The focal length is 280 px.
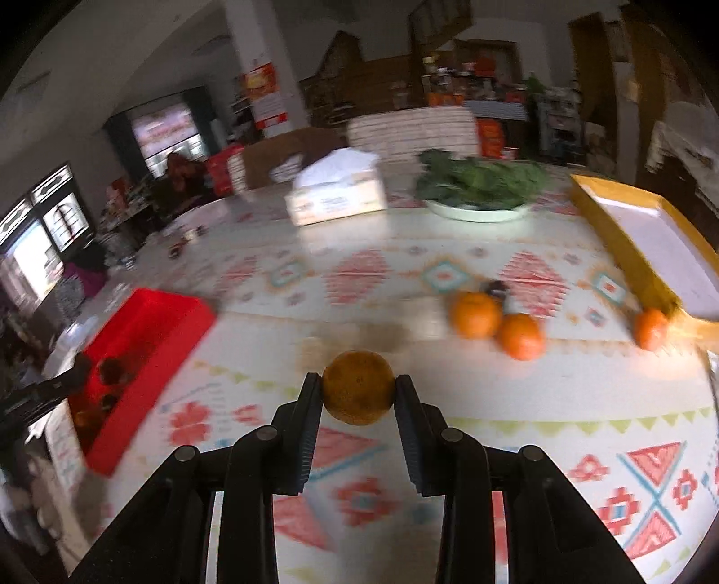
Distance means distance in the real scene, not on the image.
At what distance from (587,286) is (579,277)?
0.047ft

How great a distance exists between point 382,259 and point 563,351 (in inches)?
8.28

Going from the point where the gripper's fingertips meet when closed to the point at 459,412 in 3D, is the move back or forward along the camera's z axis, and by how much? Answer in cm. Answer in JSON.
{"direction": "forward", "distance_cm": 3.3}

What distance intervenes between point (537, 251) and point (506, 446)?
223 mm

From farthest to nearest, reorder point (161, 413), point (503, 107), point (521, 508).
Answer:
point (503, 107) → point (161, 413) → point (521, 508)

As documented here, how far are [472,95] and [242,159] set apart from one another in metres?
2.450

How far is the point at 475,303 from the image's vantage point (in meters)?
0.185

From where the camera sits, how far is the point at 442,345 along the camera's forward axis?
20.4cm

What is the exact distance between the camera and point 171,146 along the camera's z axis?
4.100 m

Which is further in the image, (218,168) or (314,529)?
(218,168)

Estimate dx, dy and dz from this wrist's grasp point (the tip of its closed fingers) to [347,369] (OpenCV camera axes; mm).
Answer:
(-4, -12, -15)

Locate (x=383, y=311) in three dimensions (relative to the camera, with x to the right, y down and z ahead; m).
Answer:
(0.025, 0.001, 0.247)

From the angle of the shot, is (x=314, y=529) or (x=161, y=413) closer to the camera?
(x=314, y=529)

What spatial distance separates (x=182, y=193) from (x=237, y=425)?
3.820m

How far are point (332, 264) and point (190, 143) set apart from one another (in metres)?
6.568

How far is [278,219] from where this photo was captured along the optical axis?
1.601ft

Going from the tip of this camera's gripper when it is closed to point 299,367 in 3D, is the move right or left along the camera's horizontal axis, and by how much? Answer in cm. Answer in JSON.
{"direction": "left", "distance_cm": 4.7}

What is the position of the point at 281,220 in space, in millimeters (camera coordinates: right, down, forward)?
(-136, -165, 480)

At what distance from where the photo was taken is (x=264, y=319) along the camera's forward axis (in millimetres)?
280

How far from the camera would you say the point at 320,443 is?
170mm

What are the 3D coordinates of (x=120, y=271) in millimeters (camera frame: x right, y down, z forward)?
(-766, -126, 653)

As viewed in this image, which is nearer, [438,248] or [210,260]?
[438,248]

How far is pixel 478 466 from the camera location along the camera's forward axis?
0.061 meters

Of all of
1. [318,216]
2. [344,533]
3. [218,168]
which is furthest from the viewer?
[218,168]

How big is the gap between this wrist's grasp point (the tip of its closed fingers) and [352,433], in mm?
61

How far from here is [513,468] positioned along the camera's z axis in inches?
2.46

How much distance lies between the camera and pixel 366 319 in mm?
245
